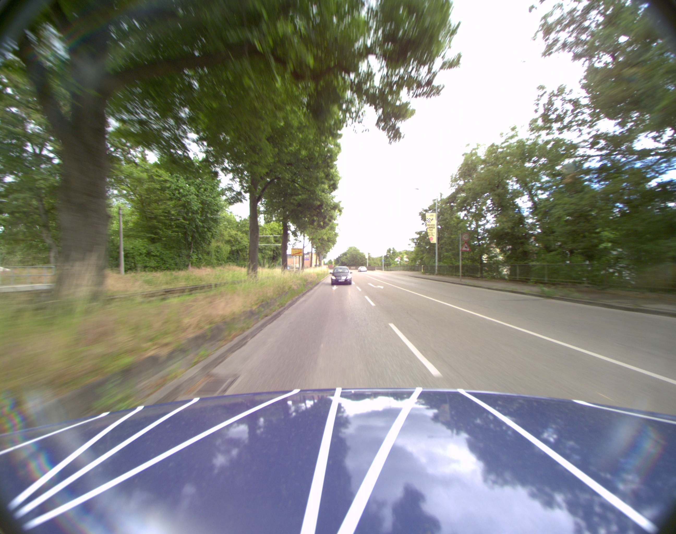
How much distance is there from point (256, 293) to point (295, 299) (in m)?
3.14

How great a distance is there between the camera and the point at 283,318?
800 centimetres

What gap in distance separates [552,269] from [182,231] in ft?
101

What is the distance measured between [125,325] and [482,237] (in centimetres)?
2236

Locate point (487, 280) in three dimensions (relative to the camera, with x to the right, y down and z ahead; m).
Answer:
(11.50, 0.81, 18.41)

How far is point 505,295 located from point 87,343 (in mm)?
14555

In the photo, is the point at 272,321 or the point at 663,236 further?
the point at 663,236

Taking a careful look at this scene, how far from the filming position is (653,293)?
999 centimetres

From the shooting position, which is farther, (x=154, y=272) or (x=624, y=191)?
(x=154, y=272)

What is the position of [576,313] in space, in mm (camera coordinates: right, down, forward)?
(7445, 1371, 7447)

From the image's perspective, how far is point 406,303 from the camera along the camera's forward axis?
1021 cm

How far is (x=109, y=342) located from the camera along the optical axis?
330 centimetres

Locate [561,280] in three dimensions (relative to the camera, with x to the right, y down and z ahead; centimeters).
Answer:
(1196, 57, 1280)

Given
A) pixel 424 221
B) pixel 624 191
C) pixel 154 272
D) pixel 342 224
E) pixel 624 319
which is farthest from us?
pixel 342 224

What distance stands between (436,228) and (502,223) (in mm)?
14175

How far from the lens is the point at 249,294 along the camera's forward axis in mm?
7857

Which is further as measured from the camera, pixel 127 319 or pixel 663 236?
pixel 663 236

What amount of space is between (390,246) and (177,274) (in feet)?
196

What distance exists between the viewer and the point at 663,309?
23.2 ft

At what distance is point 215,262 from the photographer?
34.1 meters

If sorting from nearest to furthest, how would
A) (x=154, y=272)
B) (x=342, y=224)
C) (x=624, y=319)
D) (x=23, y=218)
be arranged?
(x=624, y=319)
(x=23, y=218)
(x=154, y=272)
(x=342, y=224)

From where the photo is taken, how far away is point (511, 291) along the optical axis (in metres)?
11.9

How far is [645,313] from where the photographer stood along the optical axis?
670 cm
